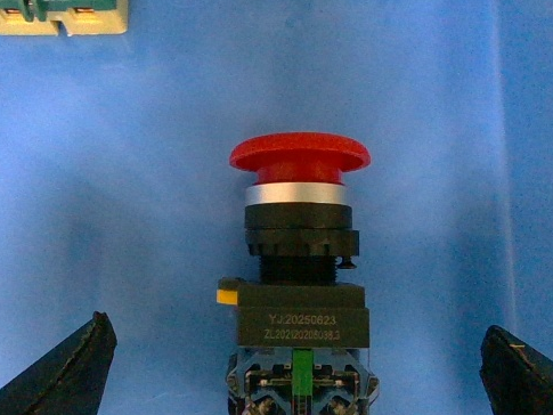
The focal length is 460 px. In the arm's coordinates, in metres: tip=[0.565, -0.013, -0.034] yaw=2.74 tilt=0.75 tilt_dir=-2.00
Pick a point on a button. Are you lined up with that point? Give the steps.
Button: pixel (301, 289)
Spot straight below the gripper: (287, 321)
Gap right in the image ~ 0.003 m
Gap up in the image ~ 0.008 m
Image right, in the arm's axes = (cos(yaw), sin(yaw)) = (cos(2.74), sin(2.74)) = (-0.920, 0.391)
Image up, in the arm's axes = (-sin(yaw), cos(yaw)) = (-0.391, -0.920)
Move = gap right * image right + gap up * image up = 0.003 * (-0.920, 0.391) + 0.008 * (-0.391, -0.920) = (-0.006, -0.006) m
Target = tip + move = (0.565, -0.013) + (-0.006, -0.006) = (0.559, -0.019) m
Length of the move = sqrt((-0.006)**2 + (-0.006)**2) = 0.008 m
Lined up (within 0.02 m)? 0.008 < 0.02, so yes
